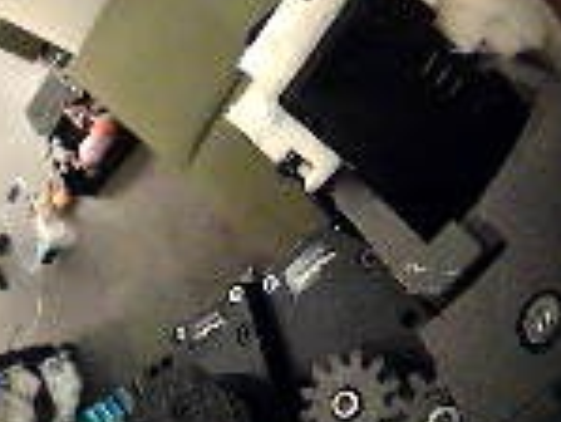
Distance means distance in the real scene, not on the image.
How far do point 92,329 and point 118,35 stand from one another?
4.460ft

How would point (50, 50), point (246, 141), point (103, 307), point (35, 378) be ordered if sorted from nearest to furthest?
point (246, 141) < point (35, 378) < point (103, 307) < point (50, 50)

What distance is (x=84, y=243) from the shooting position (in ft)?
3.924

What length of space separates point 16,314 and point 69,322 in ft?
2.132

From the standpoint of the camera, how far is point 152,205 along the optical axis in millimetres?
1102

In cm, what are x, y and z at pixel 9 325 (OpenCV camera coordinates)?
(-177.8, 100.6, 140.5)

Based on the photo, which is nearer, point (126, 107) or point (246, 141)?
point (246, 141)

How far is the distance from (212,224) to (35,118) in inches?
46.61

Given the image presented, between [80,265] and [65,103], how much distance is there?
848 millimetres

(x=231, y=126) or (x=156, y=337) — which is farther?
(x=156, y=337)

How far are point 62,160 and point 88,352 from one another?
102.5 centimetres

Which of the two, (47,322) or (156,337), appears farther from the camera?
(47,322)

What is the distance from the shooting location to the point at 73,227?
121.3 centimetres

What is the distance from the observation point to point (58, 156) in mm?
1065

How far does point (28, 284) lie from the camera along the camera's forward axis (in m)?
1.327

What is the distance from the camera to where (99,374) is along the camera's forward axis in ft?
3.922

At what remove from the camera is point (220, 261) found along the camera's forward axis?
41.27 inches

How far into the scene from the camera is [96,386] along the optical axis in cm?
120.5

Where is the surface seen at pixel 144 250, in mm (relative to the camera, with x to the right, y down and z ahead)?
(-543, 187, 1112)

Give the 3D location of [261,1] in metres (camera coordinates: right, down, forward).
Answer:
(-0.004, -0.419, 0.498)

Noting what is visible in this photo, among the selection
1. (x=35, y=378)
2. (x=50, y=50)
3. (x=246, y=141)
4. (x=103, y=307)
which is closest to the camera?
(x=246, y=141)

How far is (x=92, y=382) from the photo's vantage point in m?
1.211

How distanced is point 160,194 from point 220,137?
671 mm
